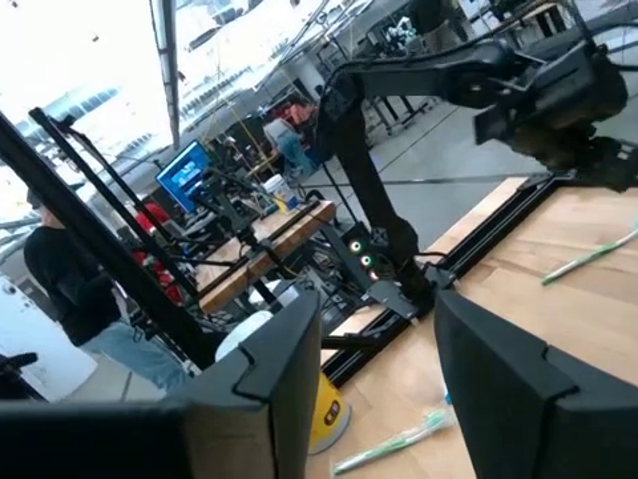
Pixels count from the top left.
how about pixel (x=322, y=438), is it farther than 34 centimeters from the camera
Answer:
Yes.
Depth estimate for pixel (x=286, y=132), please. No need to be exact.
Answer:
549 centimeters.
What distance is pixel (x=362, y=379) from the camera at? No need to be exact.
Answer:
75 centimeters.
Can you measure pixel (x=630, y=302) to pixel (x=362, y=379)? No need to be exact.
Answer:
43 centimeters.
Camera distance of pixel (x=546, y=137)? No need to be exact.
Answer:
47 centimeters.
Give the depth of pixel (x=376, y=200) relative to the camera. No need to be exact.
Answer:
73 centimeters.
